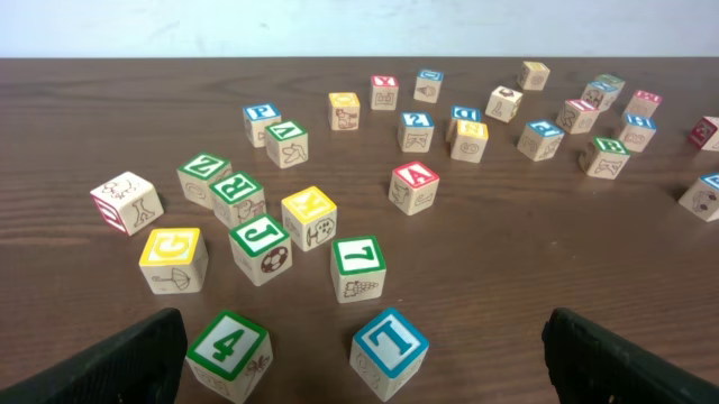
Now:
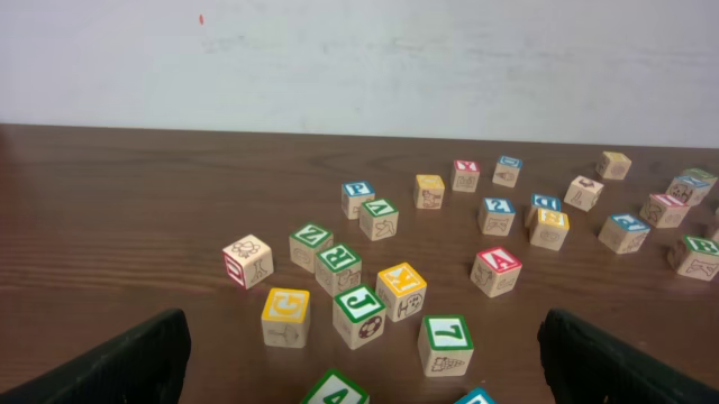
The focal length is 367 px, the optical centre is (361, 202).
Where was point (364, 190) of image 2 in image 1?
[269, 112]
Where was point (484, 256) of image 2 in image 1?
[400, 172]
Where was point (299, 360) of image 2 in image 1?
[195, 306]
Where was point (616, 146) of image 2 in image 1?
[536, 57]
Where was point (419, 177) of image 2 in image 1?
[332, 96]
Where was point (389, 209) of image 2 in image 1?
[296, 131]
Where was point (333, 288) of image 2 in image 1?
[232, 223]
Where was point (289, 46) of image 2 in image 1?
out of view
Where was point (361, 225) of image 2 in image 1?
[268, 152]
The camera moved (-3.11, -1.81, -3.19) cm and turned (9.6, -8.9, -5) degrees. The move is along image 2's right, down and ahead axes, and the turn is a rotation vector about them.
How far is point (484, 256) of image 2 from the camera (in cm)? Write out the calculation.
In image 1: (400, 172)
Lens distortion: small
With the camera's turn undone = (400, 172) rotated by (-9.6, 8.9, 5) degrees = (459, 240)
Shift in x = 459 − 484 = -25 px
Pixels from centre = 459 − 361 = 98 px
Depth = (focal length × move right − pixels from centre × move ahead) ÷ shift = (367 × (-3.11) − 98 × (-3.19)) ÷ (-25) = (-1141.37 − (-312.62)) ÷ (-25) = -828.75 ÷ (-25) = 33.1 cm
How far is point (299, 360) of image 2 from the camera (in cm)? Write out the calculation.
In image 1: (195, 306)
Lens distortion: small
With the camera's turn undone = (195, 306) rotated by (-9.6, 8.9, 5) degrees = (241, 355)
Shift in x = 241 − 299 = -58 px
Pixels from centre = 241 − 361 = -120 px
Depth = (focal length × move right − pixels from centre × move ahead) ÷ shift = (367 × (-3.11) − (-120) × (-3.19)) ÷ (-58) = (-1141.37 − 382.8) ÷ (-58) = -1524.17 ÷ (-58) = 26.3 cm
